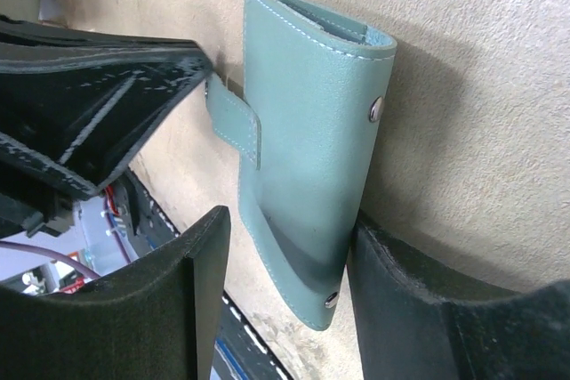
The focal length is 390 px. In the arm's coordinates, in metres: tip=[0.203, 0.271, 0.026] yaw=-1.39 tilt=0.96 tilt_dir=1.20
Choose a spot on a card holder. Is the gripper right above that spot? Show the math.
Card holder: pixel (301, 126)
Where the gripper would land: (286, 212)
Error right in the picture ≈ 0.020 m
Error up in the picture ≈ 0.042 m
Picture right, in the arm's axes = (cos(yaw), sin(yaw)) = (cos(-1.39), sin(-1.39)) = (0.180, -0.984)
Picture up, in the arm's axes = (-sin(yaw), cos(yaw)) = (0.984, 0.180)
Move = error right × picture right + error up × picture up = 0.020 × (0.180, -0.984) + 0.042 × (0.984, 0.180) = (0.045, -0.012) m
Goal = tip + move = (0.203, 0.271) + (0.045, -0.012) = (0.248, 0.259) m
Length of the move = √(0.045² + (-0.012)²) = 0.047 m
Lined up (within 0.02 m)? 0.047 ≥ 0.02, so no
